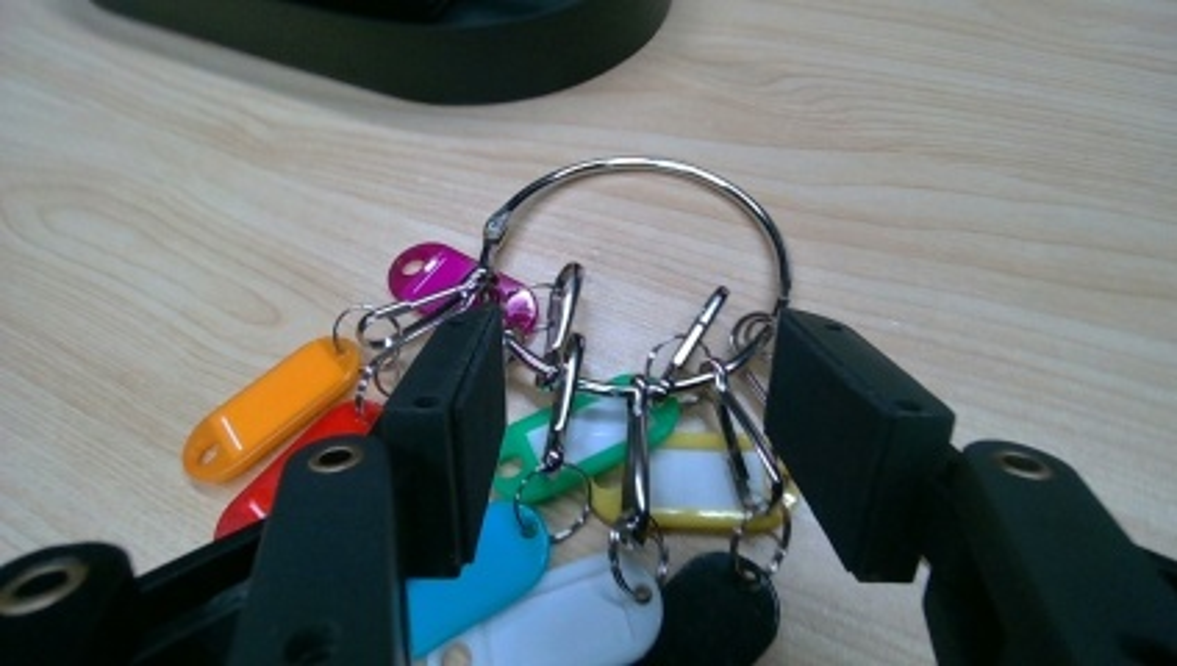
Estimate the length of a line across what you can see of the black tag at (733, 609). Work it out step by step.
Physical size ≈ 2.3 cm
Opposite edges: (664, 609), (778, 609)
Size in pixels = 778 - 664 = 114 px
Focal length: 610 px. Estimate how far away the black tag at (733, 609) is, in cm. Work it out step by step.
Distance from the camera = focal length × physical size / size in pixels = 610 × 2.3 / 114 = 12.3 cm
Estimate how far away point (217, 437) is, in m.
0.144
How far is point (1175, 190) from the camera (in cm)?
17.9
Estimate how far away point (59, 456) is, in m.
0.149
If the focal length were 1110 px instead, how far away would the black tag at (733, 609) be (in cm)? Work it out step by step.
Distance from the camera = focal length × physical size / size in pixels = 1110 × 2.3 / 114 = 22.4 cm
